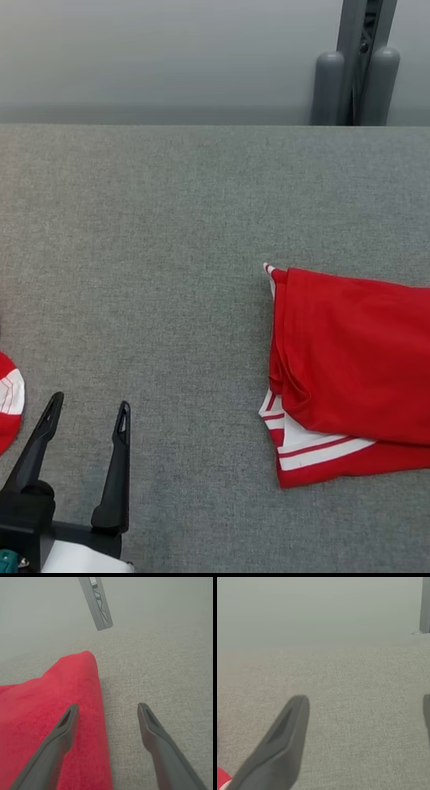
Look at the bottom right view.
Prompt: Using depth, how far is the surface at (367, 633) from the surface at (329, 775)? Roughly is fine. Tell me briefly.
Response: Around 23 inches.

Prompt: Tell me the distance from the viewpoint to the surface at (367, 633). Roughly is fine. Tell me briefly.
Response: The surface at (367, 633) sits about 30 inches away.

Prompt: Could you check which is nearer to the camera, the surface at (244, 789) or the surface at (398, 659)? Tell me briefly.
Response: Closer: the surface at (244, 789)

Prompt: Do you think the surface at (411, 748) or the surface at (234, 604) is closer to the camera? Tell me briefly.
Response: Closer: the surface at (411, 748)

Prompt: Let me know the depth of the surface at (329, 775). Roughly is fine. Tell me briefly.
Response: Maybe 8 inches.

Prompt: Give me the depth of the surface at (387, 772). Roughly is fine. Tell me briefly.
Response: Depth: 8 inches.

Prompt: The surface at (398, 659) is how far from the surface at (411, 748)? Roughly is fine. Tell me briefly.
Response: I'd say 6 inches.

